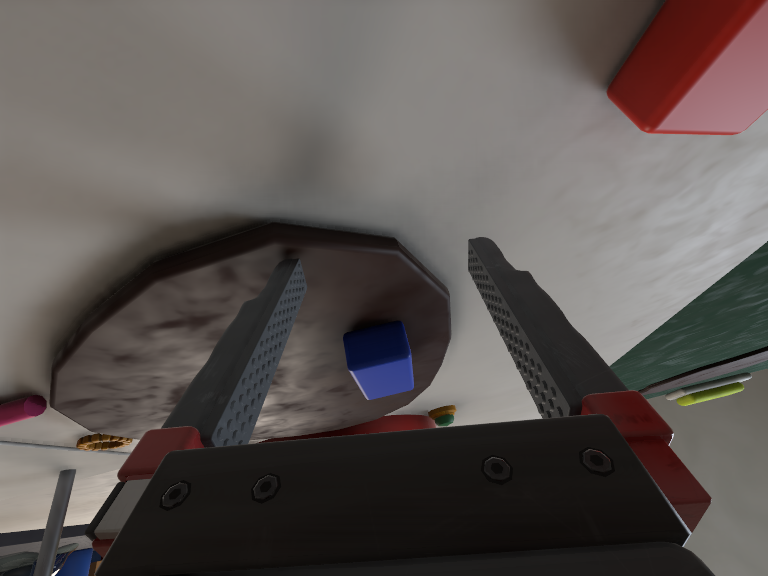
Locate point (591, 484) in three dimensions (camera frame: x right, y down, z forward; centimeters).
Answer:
(3.0, 2.9, 5.0)

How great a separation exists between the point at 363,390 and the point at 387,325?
67 mm

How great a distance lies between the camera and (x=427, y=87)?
12.3 cm

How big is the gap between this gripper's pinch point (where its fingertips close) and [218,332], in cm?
11.8

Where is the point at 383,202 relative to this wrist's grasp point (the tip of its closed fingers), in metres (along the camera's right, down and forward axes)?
(-0.001, -0.030, -0.002)

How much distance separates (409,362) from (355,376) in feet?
0.13

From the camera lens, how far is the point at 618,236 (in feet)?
0.79

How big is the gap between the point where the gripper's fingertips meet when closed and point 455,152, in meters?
0.06

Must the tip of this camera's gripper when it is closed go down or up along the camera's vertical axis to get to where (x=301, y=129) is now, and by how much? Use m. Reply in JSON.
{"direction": "up", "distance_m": 0.047}

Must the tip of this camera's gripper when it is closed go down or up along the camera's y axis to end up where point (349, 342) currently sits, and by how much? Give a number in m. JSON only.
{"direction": "down", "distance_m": 0.050}

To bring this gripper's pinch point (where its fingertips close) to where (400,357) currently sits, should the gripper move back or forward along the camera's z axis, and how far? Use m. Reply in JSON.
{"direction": "forward", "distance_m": 0.064}

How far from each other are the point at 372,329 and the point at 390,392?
0.08m

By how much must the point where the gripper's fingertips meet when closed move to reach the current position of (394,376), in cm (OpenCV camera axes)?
(0.8, 7.9, 9.3)

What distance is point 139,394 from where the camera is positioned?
264mm

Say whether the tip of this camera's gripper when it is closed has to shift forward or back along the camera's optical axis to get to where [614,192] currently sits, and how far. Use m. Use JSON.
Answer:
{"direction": "forward", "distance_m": 0.029}

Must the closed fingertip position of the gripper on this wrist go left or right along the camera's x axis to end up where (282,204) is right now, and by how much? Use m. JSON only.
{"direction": "left", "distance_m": 0.046}

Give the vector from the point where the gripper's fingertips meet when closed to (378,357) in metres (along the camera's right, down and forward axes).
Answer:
(-0.004, 0.059, 0.065)

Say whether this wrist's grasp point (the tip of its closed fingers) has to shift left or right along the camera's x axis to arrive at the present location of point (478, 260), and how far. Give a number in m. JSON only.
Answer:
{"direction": "right", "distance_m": 0.040}

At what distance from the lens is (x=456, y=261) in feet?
0.73

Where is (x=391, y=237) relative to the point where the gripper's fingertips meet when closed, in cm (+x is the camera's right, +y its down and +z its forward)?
(0.4, -1.6, 1.8)
